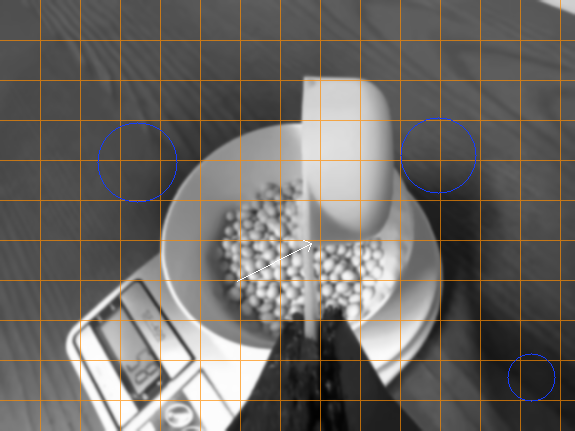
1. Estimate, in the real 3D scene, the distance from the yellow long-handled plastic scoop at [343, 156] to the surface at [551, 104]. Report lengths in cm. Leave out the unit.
27.0
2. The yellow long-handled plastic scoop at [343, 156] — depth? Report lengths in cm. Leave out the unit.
11.1
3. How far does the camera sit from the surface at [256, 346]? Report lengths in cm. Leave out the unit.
16.3
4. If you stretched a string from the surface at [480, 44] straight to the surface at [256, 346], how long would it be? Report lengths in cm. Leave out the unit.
32.5
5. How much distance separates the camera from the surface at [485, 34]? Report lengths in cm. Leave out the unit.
34.0
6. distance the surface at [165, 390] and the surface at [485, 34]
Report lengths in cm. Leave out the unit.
37.9
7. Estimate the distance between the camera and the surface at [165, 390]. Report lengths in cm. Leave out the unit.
21.8
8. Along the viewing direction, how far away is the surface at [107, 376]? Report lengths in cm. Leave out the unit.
23.0
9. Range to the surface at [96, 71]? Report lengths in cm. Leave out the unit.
40.0
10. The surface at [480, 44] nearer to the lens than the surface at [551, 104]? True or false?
False.
